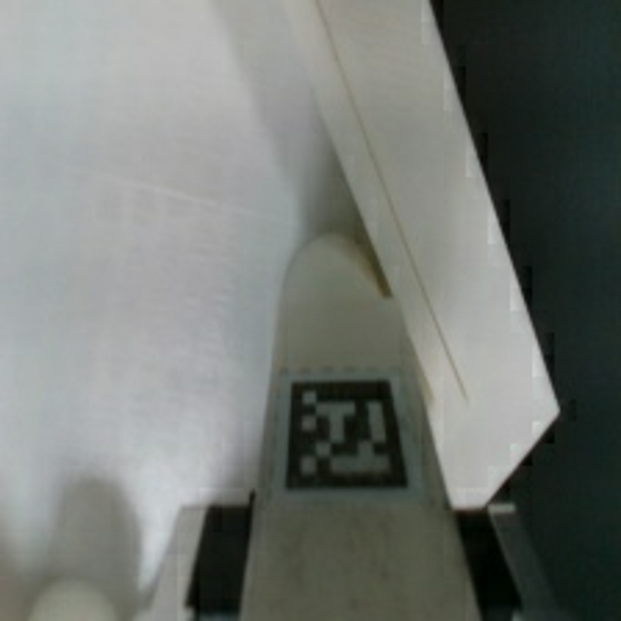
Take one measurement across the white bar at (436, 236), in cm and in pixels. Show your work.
True span ~ 3.0 cm
Endpoints: (379, 255), (495, 218)
Span in pixels = sqrt((495 - 379)**2 + (255 - 218)**2) = 122 px
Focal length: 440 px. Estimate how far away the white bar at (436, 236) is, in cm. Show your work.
Distance from the camera = focal length * true span / span in pixels = 440 * 3.0 / 122 = 10.8 cm
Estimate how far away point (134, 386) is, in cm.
14.4
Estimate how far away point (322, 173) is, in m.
0.134
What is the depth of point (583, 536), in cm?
17.2
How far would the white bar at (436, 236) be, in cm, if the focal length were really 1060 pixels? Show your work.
Distance from the camera = focal length * true span / span in pixels = 1060 * 3.0 / 122 = 26.1 cm
